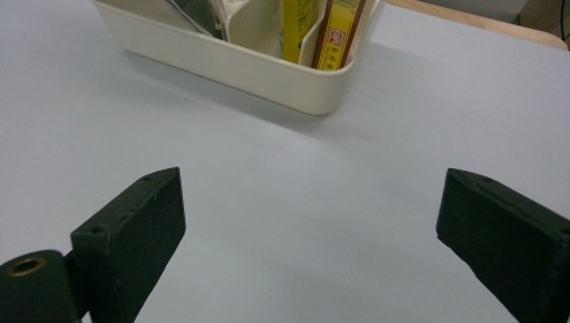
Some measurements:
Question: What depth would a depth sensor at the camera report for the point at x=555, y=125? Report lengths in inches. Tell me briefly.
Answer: Roughly 9.4 inches.

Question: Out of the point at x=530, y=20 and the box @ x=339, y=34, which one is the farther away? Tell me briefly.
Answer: The point at x=530, y=20 is farther.

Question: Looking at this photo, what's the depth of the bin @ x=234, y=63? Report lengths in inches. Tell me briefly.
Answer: 8.3 inches, roughly.

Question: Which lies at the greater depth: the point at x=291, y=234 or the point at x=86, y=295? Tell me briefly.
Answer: It would be the point at x=291, y=234.

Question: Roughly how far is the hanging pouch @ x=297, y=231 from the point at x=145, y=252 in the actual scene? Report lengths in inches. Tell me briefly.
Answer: I can't spot any hanging pouch.

